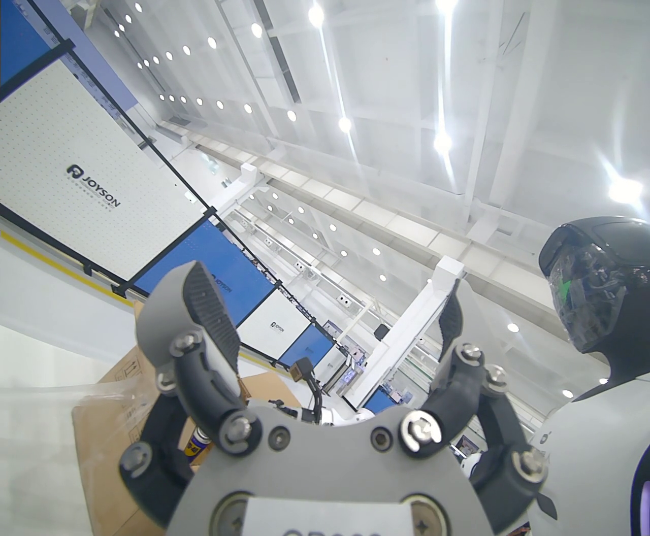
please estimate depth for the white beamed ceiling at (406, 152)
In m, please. 8.50 m
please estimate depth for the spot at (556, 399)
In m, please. 8.32 m
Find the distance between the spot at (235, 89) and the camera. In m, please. 10.50 m
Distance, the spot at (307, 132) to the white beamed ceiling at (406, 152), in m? 4.51 m
